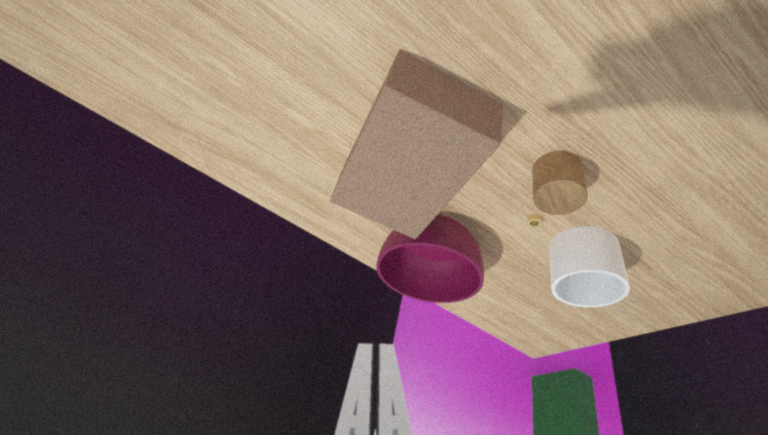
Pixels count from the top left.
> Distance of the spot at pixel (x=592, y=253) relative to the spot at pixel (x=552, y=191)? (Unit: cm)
7.2 cm
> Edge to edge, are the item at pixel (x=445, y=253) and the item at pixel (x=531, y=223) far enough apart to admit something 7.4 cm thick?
no
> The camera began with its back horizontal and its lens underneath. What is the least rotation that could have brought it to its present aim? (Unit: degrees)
51°
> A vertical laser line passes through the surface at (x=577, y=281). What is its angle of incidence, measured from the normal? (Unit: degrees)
89°
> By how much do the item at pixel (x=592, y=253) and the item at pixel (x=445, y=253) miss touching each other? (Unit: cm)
5.0 cm
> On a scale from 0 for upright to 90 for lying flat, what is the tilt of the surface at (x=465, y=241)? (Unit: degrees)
9°
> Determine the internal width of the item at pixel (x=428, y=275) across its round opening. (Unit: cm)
8.2 cm
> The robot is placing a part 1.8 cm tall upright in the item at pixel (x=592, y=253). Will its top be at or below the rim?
yes
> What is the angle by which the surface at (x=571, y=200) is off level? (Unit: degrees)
0°
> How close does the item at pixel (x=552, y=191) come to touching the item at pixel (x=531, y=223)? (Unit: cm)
3.1 cm
